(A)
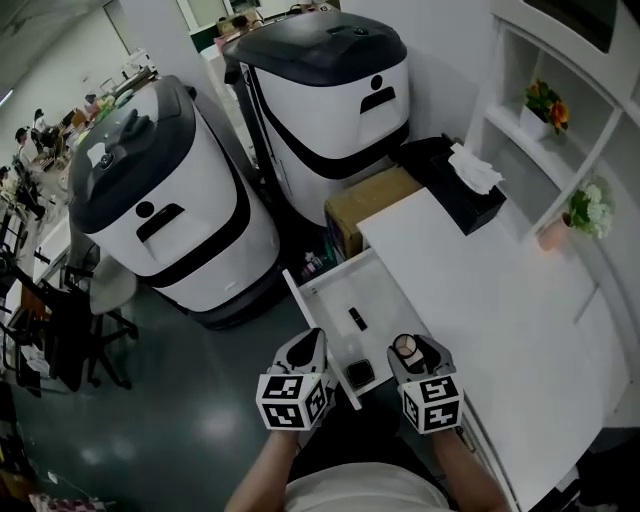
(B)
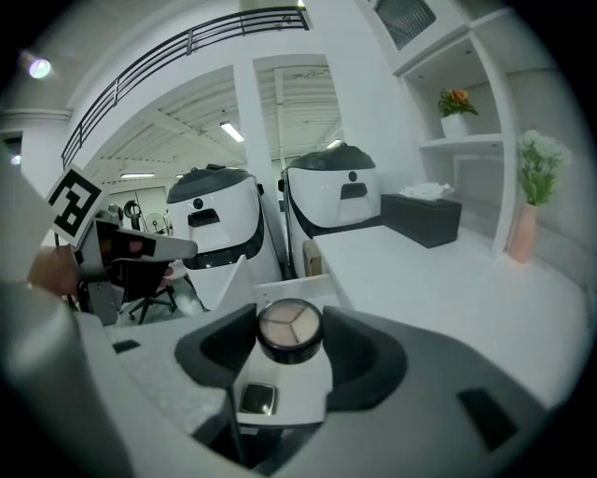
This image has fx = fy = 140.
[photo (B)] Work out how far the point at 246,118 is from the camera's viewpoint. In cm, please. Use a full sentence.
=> Along the camera's viewing axis, the point at 246,118 is 104.2 centimeters out.
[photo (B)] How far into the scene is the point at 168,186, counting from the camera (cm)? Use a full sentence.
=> From where the picture was taken, the point at 168,186 is about 356.2 centimeters away.
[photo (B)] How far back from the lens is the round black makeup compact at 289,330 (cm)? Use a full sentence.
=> The estimated depth of the round black makeup compact at 289,330 from the camera is 8.0 centimeters.
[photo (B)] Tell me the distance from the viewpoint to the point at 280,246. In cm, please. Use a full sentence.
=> The camera sees the point at 280,246 at a depth of 144.9 centimeters.
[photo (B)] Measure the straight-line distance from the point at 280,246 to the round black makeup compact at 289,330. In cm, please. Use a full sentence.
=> The 3D distance between the point at 280,246 and the round black makeup compact at 289,330 comes to 137.4 centimeters.
